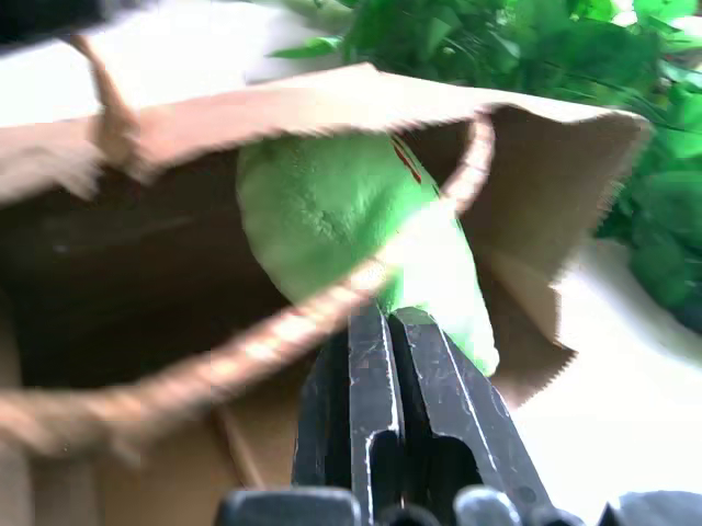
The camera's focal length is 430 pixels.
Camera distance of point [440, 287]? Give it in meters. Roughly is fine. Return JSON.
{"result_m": 0.11}
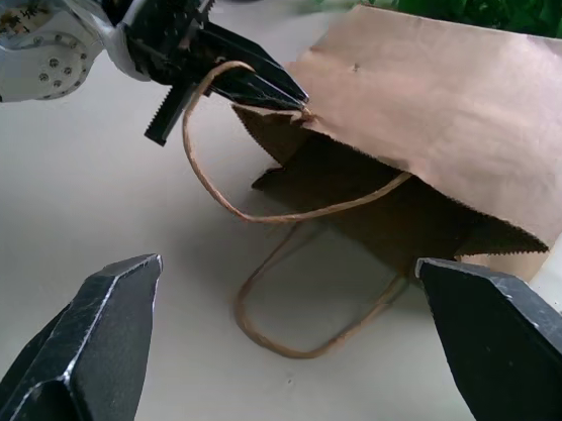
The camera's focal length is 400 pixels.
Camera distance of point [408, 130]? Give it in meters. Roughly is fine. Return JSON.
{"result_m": 0.24}
